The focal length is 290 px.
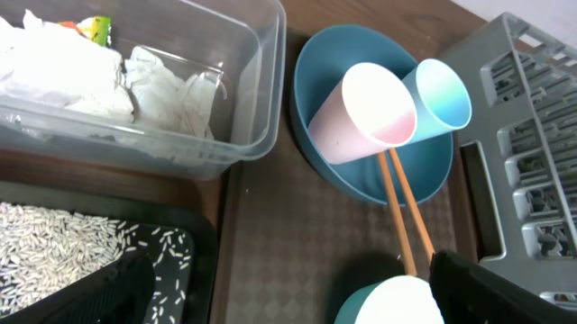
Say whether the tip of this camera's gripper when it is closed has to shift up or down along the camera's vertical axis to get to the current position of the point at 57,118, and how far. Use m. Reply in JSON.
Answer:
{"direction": "up", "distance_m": 0.054}

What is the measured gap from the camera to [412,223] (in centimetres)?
33.2

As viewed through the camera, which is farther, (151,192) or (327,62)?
(327,62)

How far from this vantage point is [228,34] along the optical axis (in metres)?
0.245

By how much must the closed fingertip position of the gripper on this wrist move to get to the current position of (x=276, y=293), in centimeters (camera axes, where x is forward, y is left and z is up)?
(14.8, 1.1, -7.6)

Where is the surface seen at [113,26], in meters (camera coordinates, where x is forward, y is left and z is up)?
(0.241, 0.147, 0.113)

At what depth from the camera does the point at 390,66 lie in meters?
0.358

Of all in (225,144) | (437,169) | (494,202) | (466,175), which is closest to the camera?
(225,144)

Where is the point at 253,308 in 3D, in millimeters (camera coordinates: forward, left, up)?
(232, 29, -116)

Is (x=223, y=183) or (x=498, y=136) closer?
(x=223, y=183)

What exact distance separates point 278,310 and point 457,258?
19.1cm

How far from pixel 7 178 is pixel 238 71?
187 mm

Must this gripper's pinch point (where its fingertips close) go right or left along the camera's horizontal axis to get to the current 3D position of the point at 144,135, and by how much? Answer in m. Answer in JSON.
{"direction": "left", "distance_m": 0.074}

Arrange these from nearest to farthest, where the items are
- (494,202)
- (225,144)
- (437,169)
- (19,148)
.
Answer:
(225,144)
(19,148)
(437,169)
(494,202)

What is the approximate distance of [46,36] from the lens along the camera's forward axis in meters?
0.196

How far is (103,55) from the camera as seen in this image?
0.208 meters

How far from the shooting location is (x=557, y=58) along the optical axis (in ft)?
1.547

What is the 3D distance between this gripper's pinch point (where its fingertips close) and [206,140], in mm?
90

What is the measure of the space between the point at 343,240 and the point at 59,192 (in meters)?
0.229

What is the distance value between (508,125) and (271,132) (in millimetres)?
333

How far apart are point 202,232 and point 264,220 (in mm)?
58

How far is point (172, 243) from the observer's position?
0.721 ft

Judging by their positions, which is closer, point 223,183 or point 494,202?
point 223,183

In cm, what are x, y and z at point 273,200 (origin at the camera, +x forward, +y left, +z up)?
(26.8, 1.6, -3.5)

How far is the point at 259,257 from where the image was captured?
24.6 cm

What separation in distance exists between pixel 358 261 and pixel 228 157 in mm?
185

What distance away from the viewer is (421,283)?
0.825 ft
